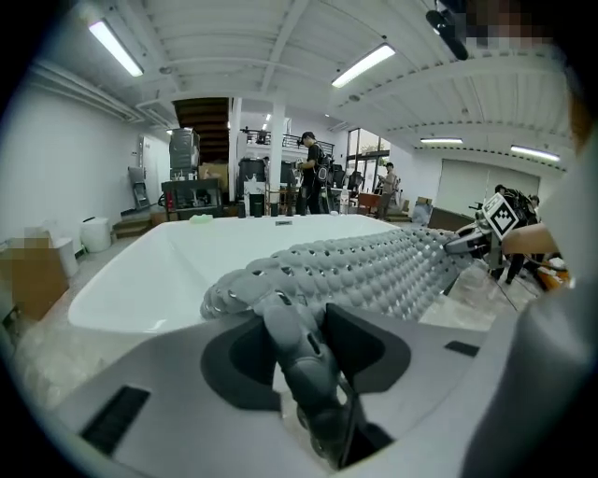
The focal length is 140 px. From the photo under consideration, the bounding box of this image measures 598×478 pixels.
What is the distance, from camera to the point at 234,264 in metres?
0.76

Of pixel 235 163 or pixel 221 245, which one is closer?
pixel 221 245

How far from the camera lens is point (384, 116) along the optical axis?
8.282ft

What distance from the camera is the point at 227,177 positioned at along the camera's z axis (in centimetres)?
254.0

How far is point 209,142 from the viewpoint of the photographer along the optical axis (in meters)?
2.96

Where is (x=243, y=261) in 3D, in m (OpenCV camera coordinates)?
(-0.338, 0.147, 0.780)

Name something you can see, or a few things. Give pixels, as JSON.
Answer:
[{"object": "mat", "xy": [373, 267]}]

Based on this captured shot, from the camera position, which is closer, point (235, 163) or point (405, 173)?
point (235, 163)

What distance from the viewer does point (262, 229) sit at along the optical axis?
80.9cm

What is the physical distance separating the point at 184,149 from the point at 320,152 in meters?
2.63

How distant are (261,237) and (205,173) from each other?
2240 mm

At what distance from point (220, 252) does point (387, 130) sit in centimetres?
504.4

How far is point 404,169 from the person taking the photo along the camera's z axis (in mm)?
4400

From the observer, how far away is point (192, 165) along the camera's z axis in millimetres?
2199

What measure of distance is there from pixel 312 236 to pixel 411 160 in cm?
582.7

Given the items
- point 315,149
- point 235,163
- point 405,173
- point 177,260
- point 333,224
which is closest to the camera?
point 177,260

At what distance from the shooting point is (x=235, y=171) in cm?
274.4

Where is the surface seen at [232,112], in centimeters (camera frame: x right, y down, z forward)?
(-148.4, -267.8, 225.0)
